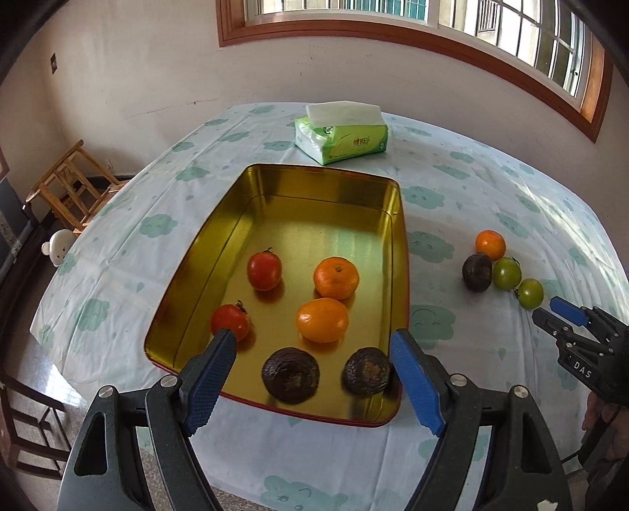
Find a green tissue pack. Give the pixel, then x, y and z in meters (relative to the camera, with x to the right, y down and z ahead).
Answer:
(341, 137), at (0.042, -0.192, 0.322)

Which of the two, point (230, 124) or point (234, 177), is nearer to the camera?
point (234, 177)

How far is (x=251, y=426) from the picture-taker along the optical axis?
148 millimetres

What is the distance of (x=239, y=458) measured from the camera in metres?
0.132

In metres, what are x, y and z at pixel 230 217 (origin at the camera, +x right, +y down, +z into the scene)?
(-0.089, -0.054, 0.249)

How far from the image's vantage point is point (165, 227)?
0.897ft

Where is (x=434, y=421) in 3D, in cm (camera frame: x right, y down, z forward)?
(4.0, 5.0, 6.0)

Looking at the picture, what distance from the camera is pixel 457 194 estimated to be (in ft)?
1.033

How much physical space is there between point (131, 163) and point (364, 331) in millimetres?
1850

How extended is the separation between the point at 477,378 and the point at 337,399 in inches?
5.07

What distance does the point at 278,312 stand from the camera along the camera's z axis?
0.677 feet

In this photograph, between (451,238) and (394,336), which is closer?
(394,336)

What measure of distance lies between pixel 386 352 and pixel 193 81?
1.198m

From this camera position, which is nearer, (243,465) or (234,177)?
(243,465)

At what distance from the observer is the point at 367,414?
0.154 m

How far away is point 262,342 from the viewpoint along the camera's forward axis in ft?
0.623

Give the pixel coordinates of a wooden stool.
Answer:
[68, 186]

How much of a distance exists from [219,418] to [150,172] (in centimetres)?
44.8

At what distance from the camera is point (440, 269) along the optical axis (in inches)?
9.18

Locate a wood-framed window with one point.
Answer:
(393, 23)

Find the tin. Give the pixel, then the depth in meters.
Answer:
(271, 181), 0.278 meters
